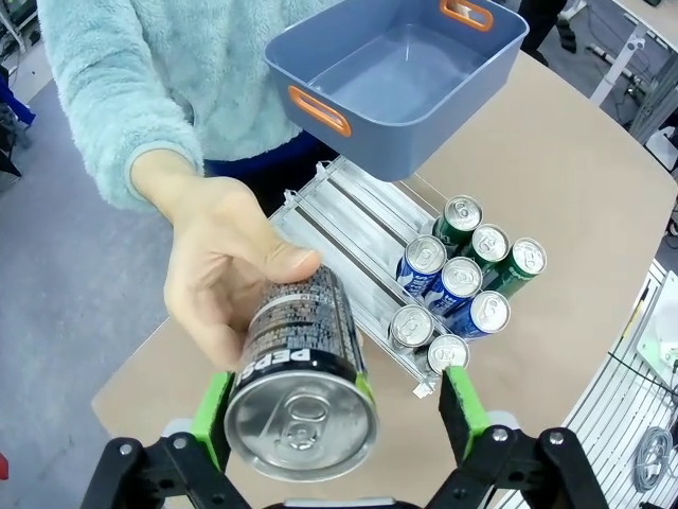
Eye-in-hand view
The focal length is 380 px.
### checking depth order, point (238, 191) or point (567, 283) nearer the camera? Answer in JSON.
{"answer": "point (238, 191)"}

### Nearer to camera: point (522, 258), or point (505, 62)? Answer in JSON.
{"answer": "point (505, 62)"}

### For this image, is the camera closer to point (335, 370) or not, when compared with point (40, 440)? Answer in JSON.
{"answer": true}

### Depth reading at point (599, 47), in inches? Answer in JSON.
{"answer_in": 78.5}

